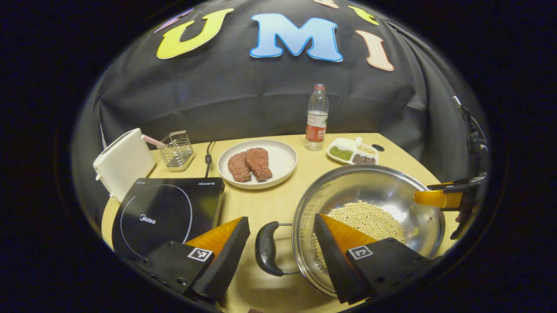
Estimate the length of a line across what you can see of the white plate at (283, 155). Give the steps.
Physical size ≈ 21.4 cm
Opposite edges: (217, 164), (296, 164)
Size in pixels = 296 - 217 = 79 px
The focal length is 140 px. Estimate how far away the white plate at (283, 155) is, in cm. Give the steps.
Depth = focal length × physical size / size in pixels = 140 × 21.4 / 79 = 37.9 cm
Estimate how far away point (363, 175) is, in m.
0.221
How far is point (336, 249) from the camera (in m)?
0.078
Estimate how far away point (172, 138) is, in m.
0.379
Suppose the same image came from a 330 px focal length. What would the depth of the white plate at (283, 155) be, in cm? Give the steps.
Depth = focal length × physical size / size in pixels = 330 × 21.4 / 79 = 89.4 cm
